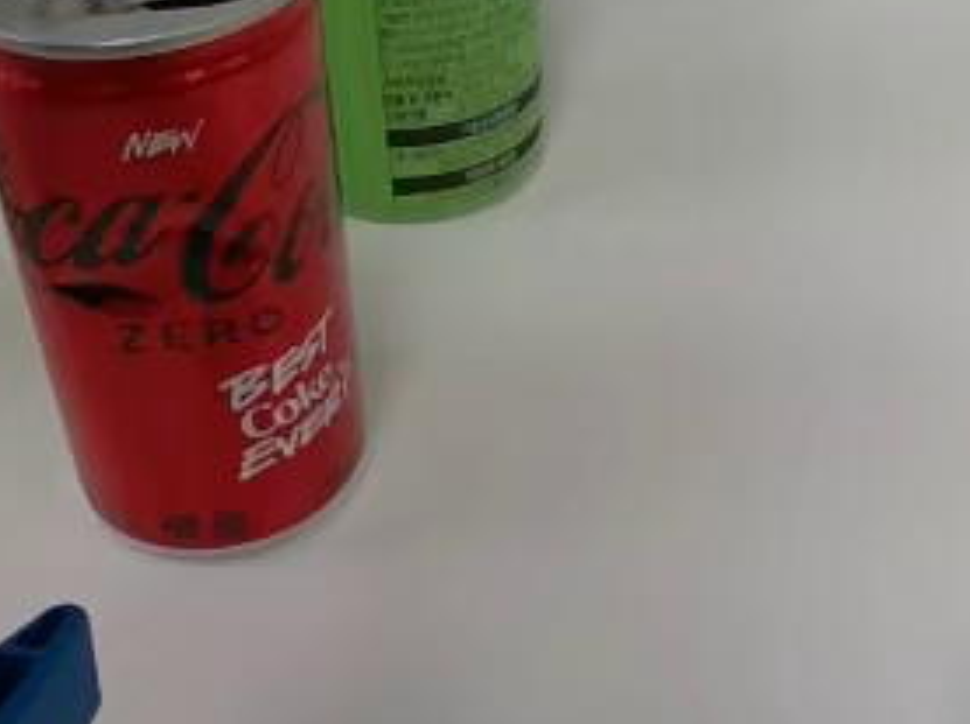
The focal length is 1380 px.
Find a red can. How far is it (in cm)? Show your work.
Position in the image: (152, 127)
Edges: (18, 255), (333, 185)
Size in pixels = sqrt((333 - 18)^2 + (255 - 185)^2) = 323 px
Actual size ≈ 4.8 cm
Distance = focal length * actual size / size in pixels = 1380 * 4.8 / 323 = 20.5 cm
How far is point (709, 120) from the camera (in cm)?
36.7
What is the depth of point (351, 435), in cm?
25.1
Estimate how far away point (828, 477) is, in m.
0.263
